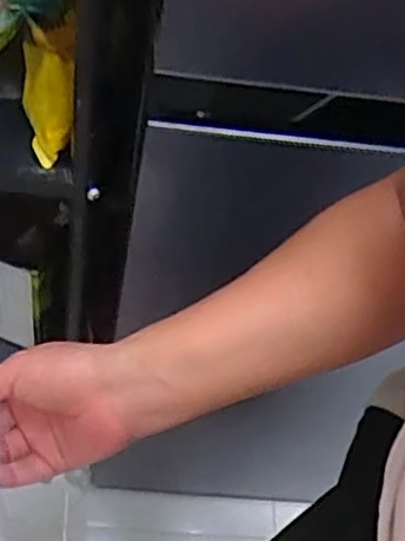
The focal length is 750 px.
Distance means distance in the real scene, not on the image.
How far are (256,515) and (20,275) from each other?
2.262 ft

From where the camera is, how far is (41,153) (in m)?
0.67

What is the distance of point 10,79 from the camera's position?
2.159 feet

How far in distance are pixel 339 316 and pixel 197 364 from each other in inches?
3.42

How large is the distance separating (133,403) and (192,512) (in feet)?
2.98

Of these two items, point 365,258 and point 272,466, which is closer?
point 365,258

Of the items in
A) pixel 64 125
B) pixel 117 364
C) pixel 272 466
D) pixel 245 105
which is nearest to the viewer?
pixel 117 364

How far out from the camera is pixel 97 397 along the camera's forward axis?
0.42 meters

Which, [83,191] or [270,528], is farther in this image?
[270,528]

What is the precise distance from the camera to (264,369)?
43.8 cm

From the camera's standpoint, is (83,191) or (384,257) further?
(83,191)

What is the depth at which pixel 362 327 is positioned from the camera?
1.451ft

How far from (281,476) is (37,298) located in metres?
0.63

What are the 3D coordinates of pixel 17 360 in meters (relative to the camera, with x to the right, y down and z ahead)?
(-0.110, 0.053, 0.436)

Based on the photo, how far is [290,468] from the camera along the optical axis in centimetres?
128.8

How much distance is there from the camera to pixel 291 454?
1283mm

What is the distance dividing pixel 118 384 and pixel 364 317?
0.485 feet

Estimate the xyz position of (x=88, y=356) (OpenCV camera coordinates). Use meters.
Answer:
(-0.067, 0.050, 0.433)

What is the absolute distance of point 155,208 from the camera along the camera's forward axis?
0.70 meters

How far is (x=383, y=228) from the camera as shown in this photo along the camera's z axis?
438 mm

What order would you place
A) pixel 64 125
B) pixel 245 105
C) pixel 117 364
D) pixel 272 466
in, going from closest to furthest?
1. pixel 117 364
2. pixel 245 105
3. pixel 64 125
4. pixel 272 466

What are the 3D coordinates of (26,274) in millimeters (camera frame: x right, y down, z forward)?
(-198, 4, 830)

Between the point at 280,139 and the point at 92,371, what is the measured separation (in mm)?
241
